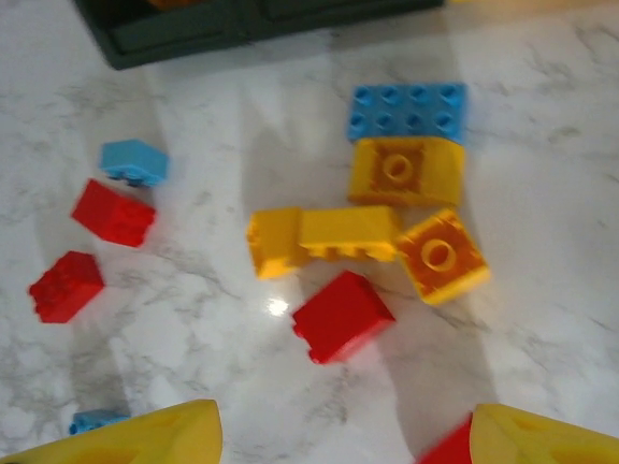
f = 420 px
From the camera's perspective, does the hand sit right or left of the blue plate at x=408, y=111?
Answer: Left
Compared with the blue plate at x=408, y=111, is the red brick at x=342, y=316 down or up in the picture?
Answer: Down
